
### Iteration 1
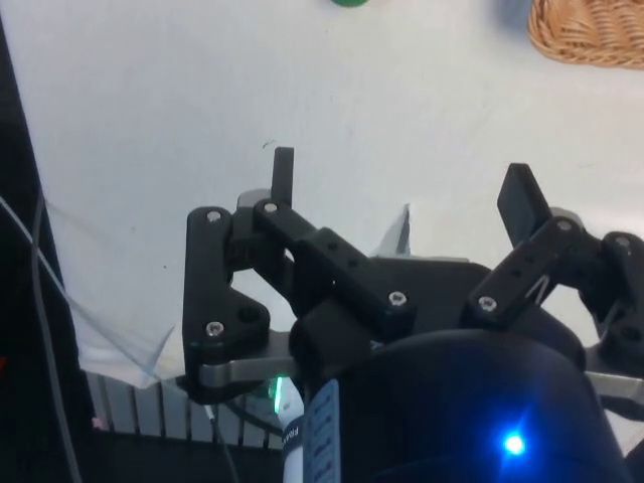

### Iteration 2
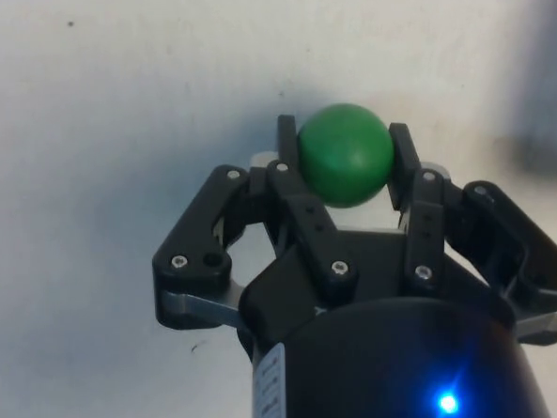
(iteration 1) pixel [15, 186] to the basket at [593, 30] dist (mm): 555

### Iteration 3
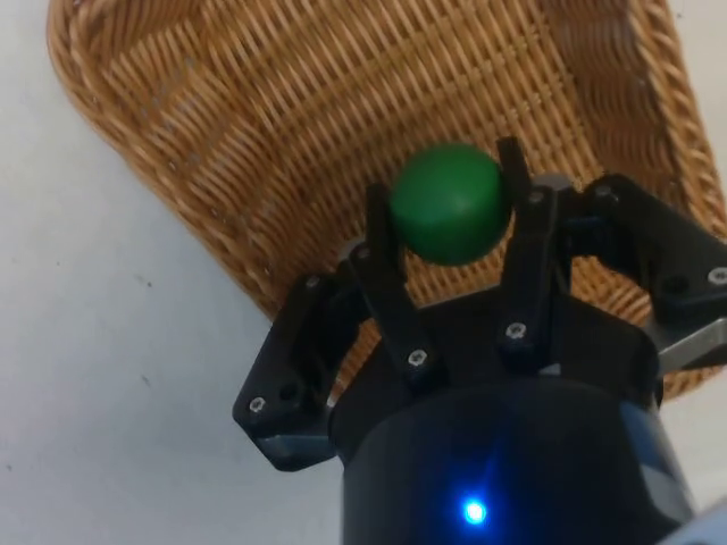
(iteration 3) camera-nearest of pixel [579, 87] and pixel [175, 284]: pixel [579, 87]
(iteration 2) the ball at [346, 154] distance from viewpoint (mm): 204

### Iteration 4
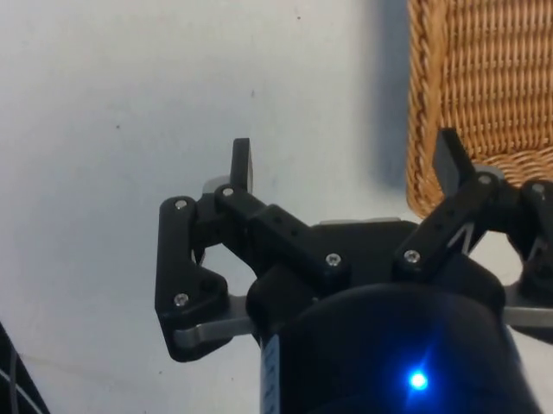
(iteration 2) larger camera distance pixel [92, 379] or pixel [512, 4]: pixel [92, 379]
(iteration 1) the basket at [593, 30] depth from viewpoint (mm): 451
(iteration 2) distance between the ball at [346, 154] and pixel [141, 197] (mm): 141
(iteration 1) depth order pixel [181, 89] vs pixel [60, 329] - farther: pixel [60, 329]
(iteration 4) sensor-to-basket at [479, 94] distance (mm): 406
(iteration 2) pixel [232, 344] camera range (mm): 378
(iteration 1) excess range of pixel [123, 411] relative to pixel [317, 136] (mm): 340
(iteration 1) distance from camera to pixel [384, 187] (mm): 604
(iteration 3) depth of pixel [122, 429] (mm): 414
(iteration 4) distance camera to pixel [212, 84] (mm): 408
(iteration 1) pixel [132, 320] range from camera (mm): 765
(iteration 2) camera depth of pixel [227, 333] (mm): 372
